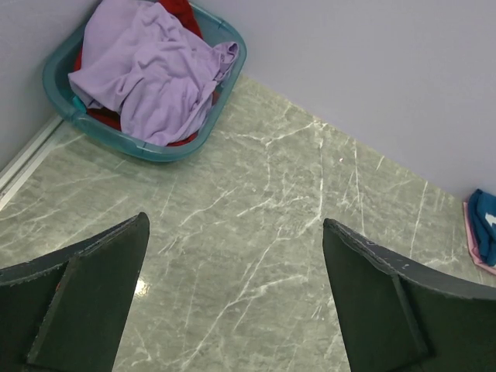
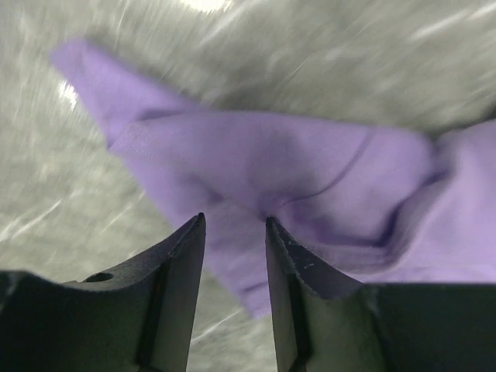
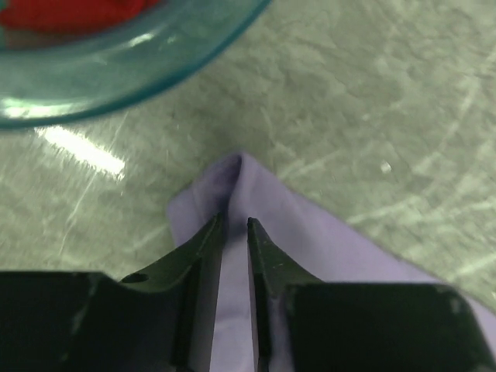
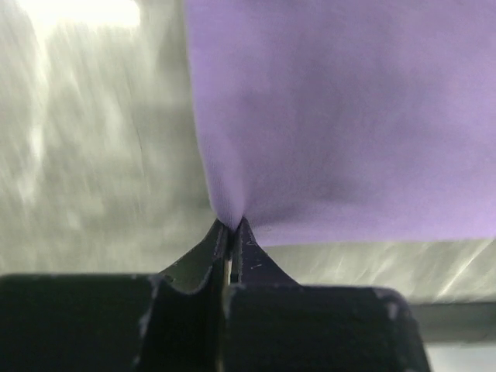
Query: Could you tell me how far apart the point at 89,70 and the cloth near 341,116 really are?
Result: My estimate is 9.2 cm.
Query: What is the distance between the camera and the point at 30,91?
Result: That's 10.3 cm.
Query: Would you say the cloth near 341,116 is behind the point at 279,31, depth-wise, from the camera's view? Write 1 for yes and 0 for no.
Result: 1
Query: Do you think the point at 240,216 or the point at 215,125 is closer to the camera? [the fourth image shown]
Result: The point at 215,125 is closest.
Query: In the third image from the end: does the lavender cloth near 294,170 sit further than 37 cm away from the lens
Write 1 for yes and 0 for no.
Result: 0
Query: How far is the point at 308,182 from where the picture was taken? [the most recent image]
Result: About 14.1 cm from the camera.
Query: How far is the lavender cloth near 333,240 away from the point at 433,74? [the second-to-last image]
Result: Around 11.1 cm.
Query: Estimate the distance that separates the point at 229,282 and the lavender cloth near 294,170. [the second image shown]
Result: ~8.7 cm
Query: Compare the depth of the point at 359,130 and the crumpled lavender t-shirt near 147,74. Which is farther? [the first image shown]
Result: The point at 359,130 is deeper.
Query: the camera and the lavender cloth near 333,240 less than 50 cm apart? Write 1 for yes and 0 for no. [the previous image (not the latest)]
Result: 1
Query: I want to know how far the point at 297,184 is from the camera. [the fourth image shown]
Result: Estimated at 14.2 cm.
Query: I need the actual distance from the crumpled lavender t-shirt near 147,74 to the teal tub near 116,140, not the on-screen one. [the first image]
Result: About 11.4 cm apart.
